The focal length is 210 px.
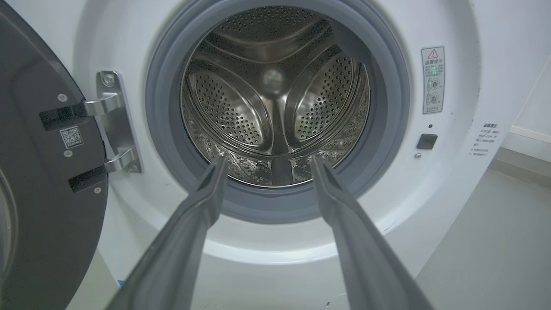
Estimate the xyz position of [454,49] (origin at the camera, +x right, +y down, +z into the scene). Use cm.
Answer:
(20.6, -11.5, 23.2)

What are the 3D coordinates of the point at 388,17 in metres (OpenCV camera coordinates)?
(0.122, -0.142, 0.221)

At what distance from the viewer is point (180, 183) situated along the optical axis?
0.32 metres

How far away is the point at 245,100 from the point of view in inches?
26.75

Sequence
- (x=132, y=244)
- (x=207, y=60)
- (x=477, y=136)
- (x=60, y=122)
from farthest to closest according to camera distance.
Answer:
1. (x=207, y=60)
2. (x=132, y=244)
3. (x=477, y=136)
4. (x=60, y=122)

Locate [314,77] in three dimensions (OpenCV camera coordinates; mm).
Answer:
(124, -221, 647)

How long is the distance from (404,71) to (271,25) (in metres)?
0.46

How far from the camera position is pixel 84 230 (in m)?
0.25

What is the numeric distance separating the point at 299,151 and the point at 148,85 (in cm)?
55.4

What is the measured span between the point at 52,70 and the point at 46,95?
0.081ft

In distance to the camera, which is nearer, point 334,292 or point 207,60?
point 334,292

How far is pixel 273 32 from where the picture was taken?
0.59 meters

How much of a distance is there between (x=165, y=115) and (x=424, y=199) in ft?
1.28

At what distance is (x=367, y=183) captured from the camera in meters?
0.32

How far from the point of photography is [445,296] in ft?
1.82

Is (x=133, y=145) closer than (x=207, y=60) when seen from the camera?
Yes

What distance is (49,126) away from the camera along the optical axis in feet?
0.65

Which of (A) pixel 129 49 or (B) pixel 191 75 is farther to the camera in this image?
(B) pixel 191 75

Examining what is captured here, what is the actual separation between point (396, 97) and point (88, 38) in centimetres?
36.3

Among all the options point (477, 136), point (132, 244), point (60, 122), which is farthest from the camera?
point (132, 244)

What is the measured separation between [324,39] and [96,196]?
2.008 feet

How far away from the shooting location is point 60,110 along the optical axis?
0.671 ft

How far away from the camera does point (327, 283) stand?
41.7cm
